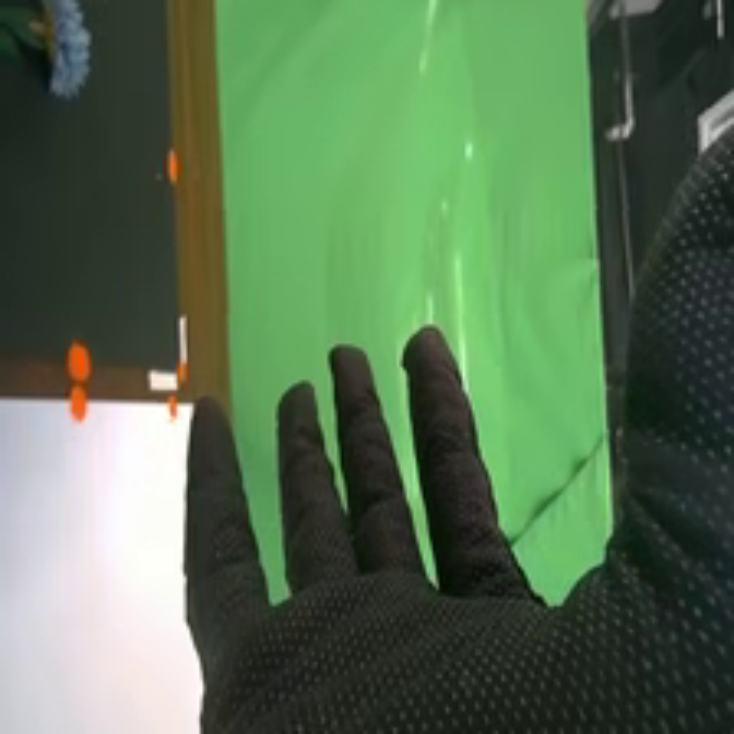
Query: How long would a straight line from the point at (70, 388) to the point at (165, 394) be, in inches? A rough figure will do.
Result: 4 in.
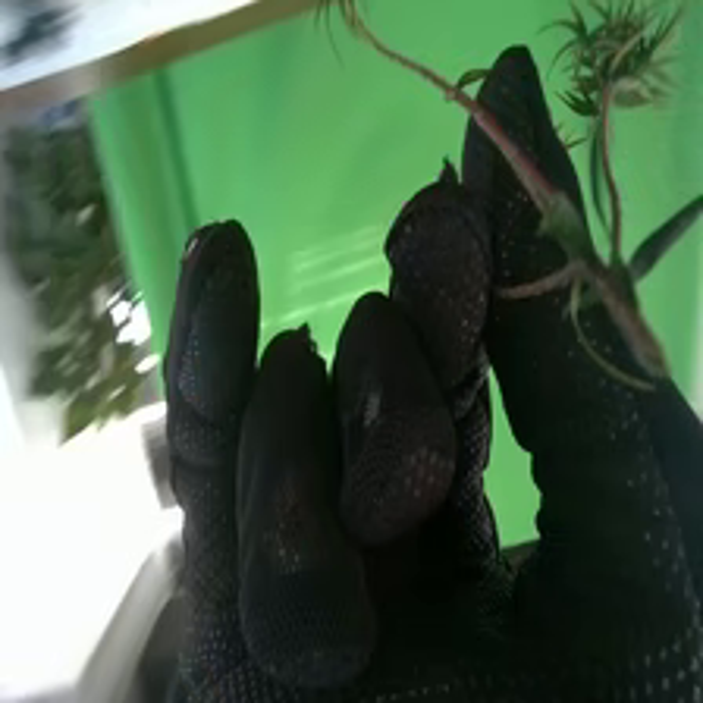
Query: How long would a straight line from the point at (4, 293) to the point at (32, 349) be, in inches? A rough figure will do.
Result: 10 in.
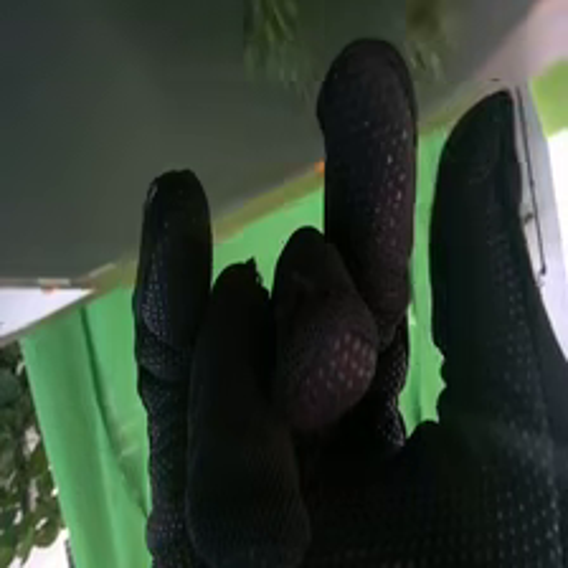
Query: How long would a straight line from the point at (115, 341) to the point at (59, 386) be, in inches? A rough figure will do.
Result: 9 in.
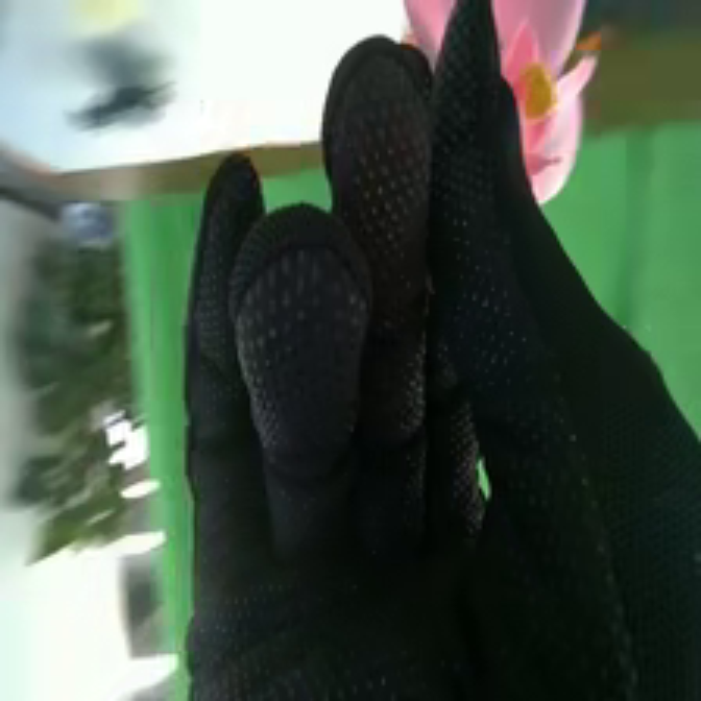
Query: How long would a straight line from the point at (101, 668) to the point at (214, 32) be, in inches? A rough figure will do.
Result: 148 in.
